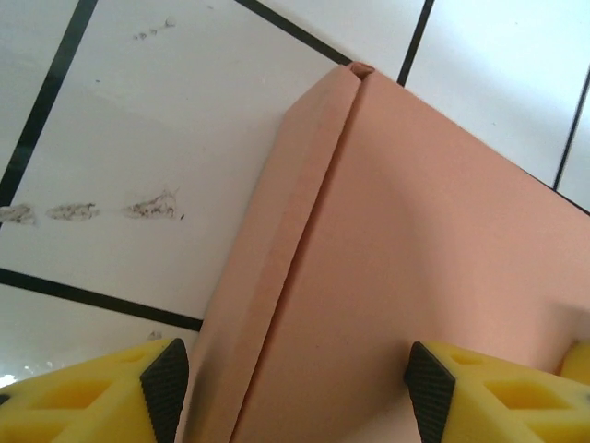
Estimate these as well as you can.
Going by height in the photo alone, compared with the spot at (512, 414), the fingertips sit higher.
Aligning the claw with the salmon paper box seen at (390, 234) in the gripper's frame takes 0.02 m to the right and 0.03 m up.
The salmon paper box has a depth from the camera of 0.09 m.
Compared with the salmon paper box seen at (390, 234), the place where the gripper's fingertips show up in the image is lower.
